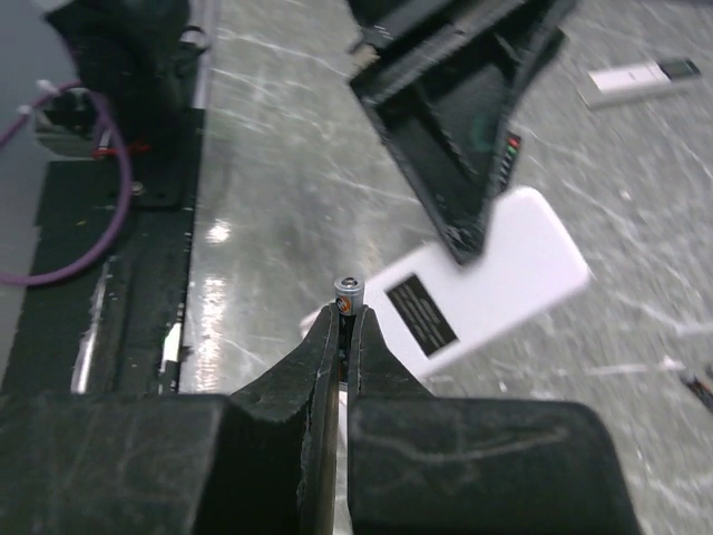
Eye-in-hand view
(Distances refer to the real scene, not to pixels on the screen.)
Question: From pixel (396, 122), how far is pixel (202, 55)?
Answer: 36.0 centimetres

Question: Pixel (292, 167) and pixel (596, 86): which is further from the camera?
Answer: pixel (596, 86)

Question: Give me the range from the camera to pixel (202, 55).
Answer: 45.8 centimetres

